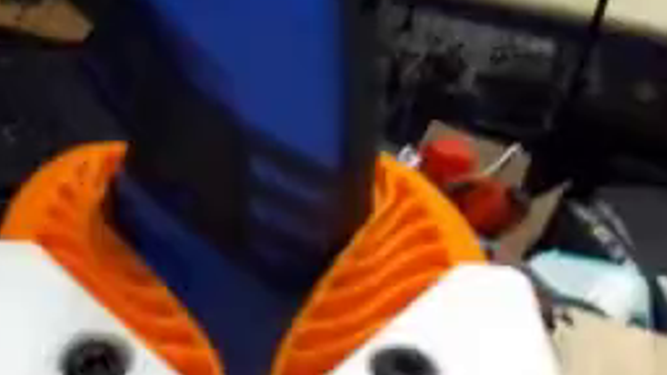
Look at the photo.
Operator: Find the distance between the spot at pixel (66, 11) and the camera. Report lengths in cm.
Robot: 158
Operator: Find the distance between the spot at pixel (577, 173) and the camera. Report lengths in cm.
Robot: 245
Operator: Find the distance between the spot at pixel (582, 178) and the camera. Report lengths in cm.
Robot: 243
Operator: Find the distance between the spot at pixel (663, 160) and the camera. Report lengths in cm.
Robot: 247
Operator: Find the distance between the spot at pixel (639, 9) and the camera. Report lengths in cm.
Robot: 230
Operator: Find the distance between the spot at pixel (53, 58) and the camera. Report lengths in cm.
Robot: 117
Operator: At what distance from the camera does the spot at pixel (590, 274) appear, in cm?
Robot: 106
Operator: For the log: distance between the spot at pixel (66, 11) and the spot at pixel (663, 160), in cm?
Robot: 156
